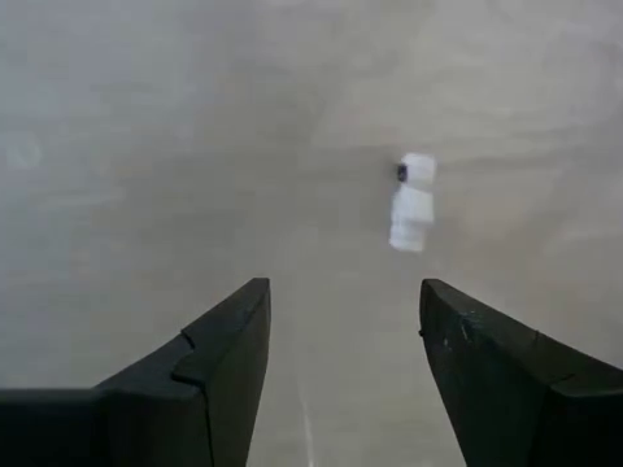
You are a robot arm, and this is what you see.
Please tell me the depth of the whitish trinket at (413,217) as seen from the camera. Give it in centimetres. Somewhere near 16.3 centimetres.
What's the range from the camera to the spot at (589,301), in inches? 7.3 inches, roughly.
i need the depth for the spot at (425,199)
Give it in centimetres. 16.1 centimetres.
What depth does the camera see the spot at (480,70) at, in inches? Roughly 5.9 inches from the viewpoint.
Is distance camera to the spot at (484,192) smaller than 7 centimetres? no
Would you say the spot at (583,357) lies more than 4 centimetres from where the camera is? yes
